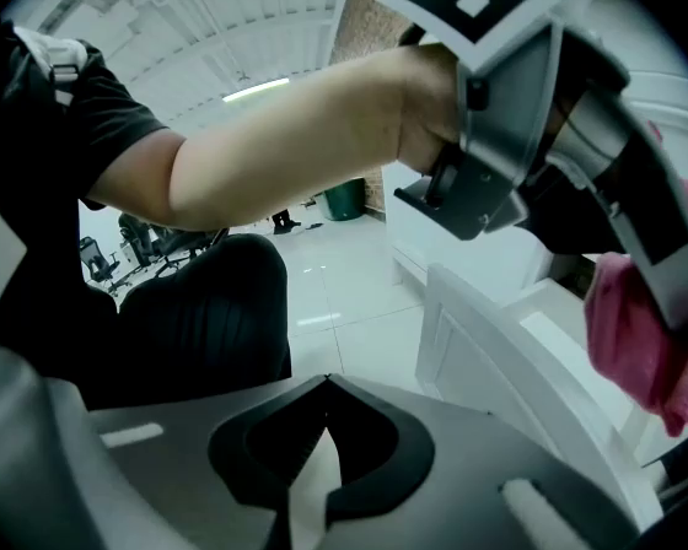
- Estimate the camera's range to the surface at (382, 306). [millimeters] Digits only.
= 804
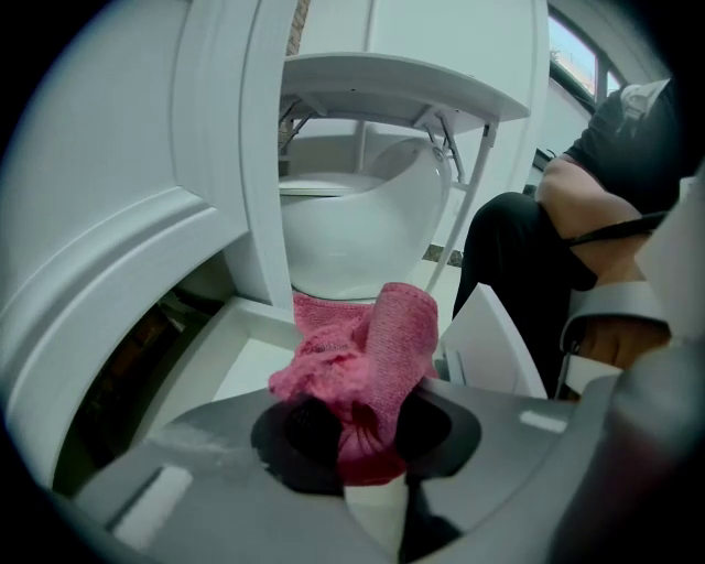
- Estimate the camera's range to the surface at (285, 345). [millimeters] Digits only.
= 182
